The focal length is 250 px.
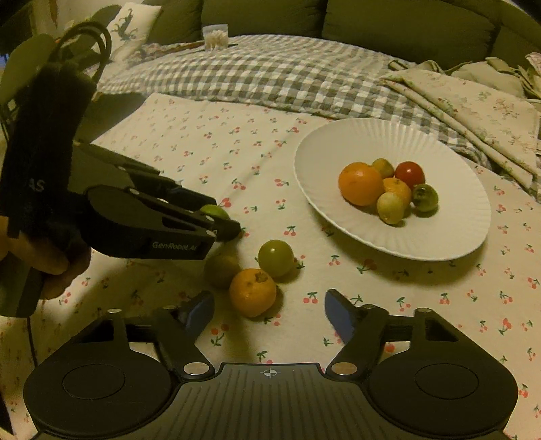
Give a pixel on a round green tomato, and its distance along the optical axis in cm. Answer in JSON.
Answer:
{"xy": [276, 258], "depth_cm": 18.4}

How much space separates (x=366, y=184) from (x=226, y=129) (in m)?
0.24

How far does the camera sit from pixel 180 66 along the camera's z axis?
45.6 centimetres

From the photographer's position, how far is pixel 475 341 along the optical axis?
0.463ft

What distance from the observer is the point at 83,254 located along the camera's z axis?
128 mm

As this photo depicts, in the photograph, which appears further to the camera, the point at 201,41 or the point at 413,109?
the point at 201,41

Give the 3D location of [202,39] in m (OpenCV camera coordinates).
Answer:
(-0.315, -0.883, 0.866)

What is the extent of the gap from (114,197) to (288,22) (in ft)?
3.04

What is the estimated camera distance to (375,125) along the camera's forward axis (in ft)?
0.91

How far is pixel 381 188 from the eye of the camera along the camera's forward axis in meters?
0.20

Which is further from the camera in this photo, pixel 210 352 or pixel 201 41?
pixel 201 41

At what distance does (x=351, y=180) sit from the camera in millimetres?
208

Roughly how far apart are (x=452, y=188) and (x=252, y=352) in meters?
0.26

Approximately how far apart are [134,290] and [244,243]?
0.11m

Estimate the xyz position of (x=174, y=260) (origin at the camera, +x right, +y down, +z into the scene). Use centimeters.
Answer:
(-8.6, 2.4, 21.2)

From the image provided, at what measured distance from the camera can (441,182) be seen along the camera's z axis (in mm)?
233

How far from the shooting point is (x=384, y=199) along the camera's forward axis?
0.652ft

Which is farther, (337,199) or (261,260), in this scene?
(337,199)

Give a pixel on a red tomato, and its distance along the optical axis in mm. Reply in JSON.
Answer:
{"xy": [410, 173], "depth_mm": 222}

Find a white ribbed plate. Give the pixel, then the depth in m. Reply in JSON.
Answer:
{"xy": [440, 234], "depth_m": 0.189}

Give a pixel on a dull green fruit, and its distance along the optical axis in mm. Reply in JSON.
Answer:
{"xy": [221, 269], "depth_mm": 186}
